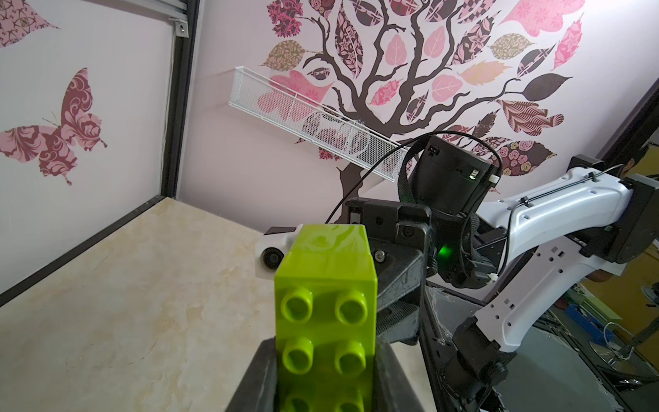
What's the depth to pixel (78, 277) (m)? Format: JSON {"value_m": 0.446}
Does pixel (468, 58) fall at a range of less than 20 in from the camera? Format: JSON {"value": false}
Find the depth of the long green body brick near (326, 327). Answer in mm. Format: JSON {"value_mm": 81}
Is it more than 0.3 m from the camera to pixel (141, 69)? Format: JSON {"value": true}
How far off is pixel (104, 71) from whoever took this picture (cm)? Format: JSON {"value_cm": 46.6}
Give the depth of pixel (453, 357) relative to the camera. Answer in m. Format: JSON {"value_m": 0.562}
